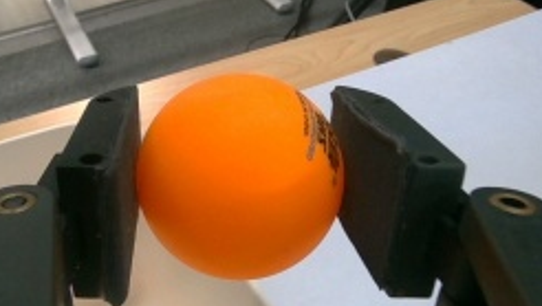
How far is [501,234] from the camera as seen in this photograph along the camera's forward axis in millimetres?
73

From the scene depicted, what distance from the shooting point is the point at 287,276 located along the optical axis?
1.069 ft

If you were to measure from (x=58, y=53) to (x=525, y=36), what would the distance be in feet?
4.666

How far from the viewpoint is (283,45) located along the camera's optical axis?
562mm

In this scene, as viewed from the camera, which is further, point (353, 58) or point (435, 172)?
point (353, 58)

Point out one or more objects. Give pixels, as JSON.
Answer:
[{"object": "orange ball", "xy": [239, 172]}]

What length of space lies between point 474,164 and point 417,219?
37.3 centimetres

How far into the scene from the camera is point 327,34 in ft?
1.934

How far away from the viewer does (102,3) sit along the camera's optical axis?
1818 millimetres

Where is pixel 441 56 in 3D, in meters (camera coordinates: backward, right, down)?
(-0.543, 0.179, -0.103)

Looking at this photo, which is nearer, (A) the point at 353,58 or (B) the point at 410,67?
(B) the point at 410,67

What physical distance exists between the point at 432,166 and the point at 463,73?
48.0 cm

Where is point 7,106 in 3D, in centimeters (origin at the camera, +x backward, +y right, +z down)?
(-135.5, -79.5, -14.1)

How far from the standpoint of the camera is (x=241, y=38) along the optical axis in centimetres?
176.1

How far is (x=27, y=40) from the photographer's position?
159.6 cm

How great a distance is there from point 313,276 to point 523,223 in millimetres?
264

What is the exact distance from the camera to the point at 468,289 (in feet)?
0.261

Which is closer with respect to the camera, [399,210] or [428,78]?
[399,210]
